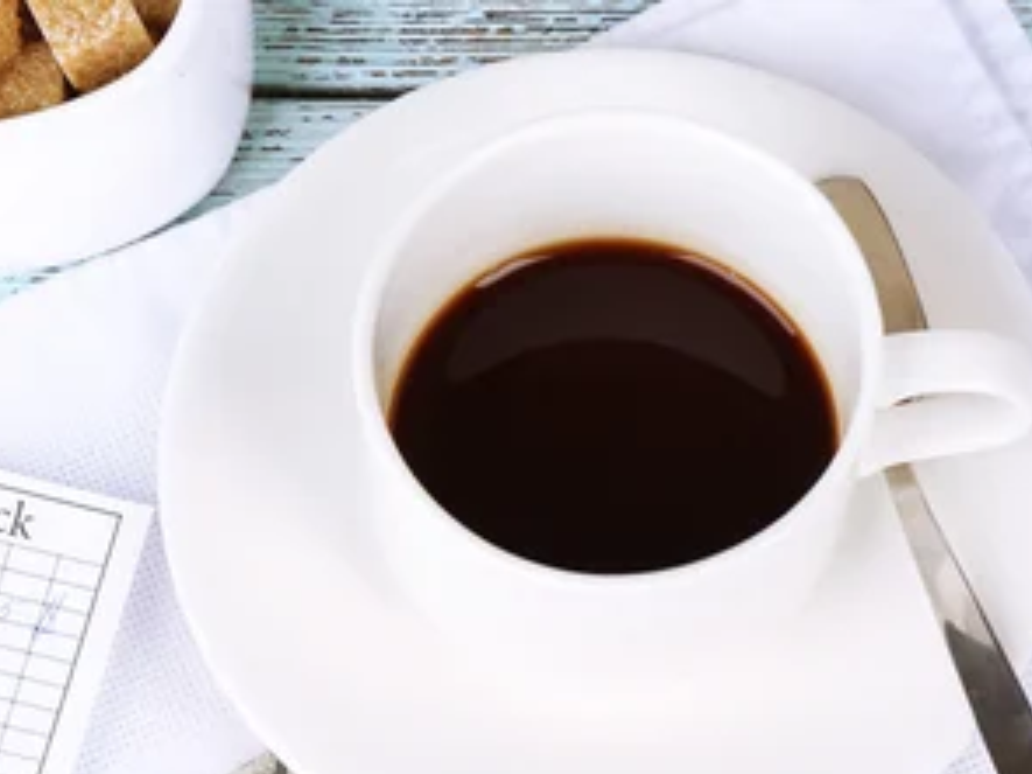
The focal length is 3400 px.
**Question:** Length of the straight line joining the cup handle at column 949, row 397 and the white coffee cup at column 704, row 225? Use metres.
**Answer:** Around 0.045 m.

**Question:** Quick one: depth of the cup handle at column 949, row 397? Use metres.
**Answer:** Around 0.505 m.

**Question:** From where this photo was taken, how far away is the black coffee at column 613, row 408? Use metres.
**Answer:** Around 0.516 m.

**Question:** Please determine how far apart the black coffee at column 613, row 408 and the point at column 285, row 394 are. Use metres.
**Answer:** Around 0.054 m.

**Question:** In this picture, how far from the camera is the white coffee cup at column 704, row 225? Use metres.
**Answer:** Around 0.513 m.

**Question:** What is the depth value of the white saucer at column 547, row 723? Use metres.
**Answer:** Around 0.519 m.

